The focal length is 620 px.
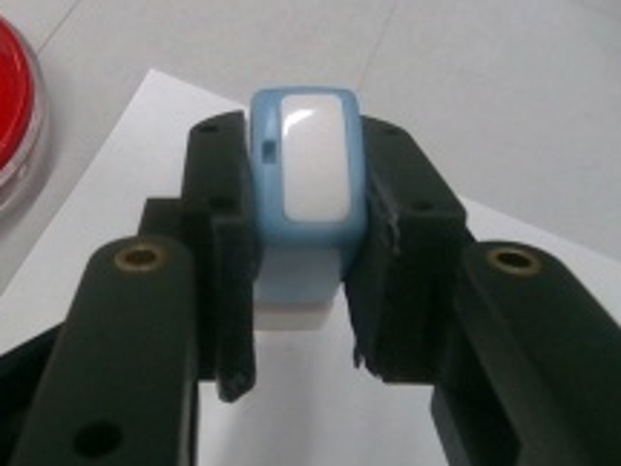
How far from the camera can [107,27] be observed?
0.185 meters

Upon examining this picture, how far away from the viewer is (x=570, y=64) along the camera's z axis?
0.214m

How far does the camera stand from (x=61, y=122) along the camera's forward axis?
0.167 meters

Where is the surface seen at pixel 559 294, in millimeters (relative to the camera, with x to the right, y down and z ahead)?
(29, 7, 75)

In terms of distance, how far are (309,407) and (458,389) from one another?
63 millimetres

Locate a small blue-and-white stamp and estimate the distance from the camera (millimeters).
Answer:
(303, 188), 95 millimeters

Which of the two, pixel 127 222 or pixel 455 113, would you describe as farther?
pixel 455 113

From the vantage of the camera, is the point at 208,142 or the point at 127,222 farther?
the point at 127,222

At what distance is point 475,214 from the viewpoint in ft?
0.584

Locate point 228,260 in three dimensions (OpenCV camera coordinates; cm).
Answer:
(-1.1, 0.4, 8.4)

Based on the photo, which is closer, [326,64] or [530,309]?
[530,309]

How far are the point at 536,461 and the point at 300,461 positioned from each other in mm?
84

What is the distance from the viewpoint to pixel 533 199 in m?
0.184

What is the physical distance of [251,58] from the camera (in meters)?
0.190

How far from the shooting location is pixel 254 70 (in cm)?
18.8

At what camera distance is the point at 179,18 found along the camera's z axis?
0.631ft

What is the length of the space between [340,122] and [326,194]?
0.041 ft
